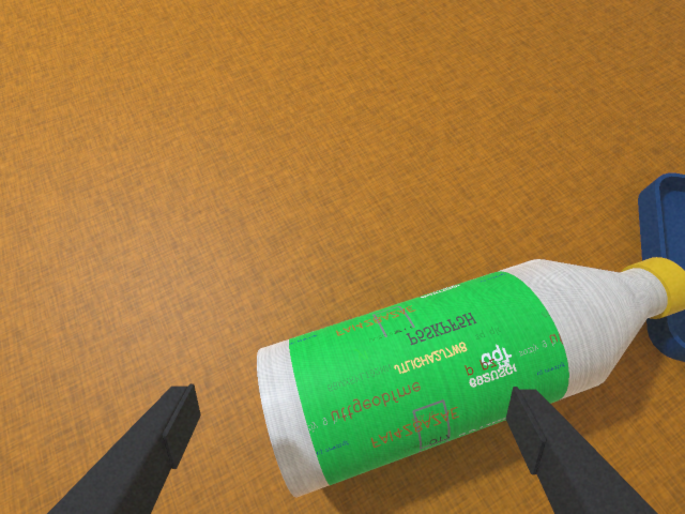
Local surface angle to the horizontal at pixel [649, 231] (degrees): 90 degrees
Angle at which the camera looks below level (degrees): 66 degrees
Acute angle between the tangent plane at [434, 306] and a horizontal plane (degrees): 41 degrees
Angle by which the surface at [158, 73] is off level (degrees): 0 degrees
